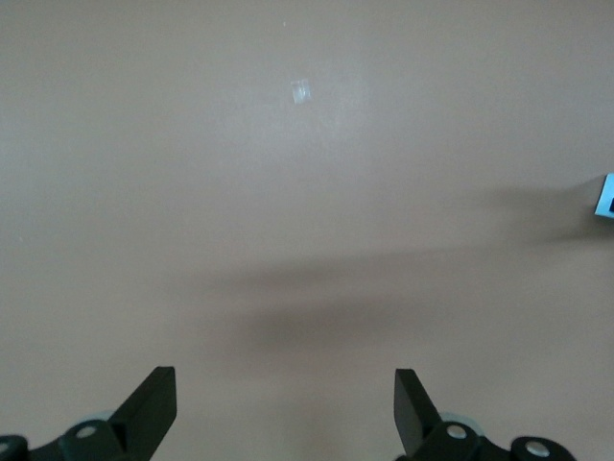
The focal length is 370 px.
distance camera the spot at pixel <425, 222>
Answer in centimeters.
about 56 cm
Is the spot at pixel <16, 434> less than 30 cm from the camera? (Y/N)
N
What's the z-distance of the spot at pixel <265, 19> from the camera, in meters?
about 0.51 m
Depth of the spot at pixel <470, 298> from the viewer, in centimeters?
about 58 cm
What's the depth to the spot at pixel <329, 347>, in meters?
about 0.59 m
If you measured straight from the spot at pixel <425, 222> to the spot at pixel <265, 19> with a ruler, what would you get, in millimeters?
about 366 mm
